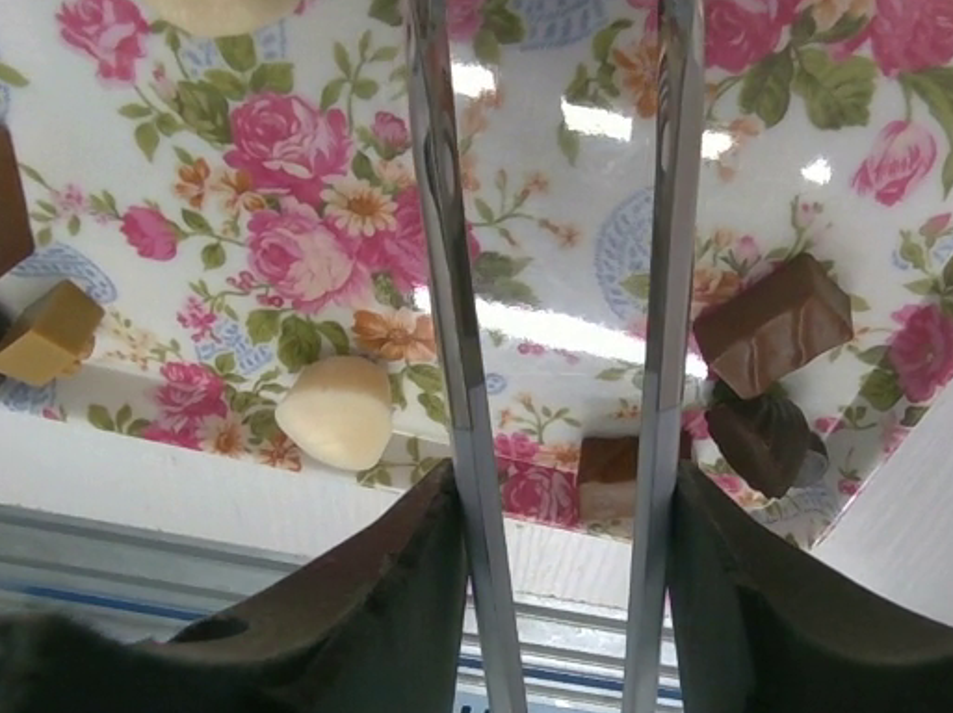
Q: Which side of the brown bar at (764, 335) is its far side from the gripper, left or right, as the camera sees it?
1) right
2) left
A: 1
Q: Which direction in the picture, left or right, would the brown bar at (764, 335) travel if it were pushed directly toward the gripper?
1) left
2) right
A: 1
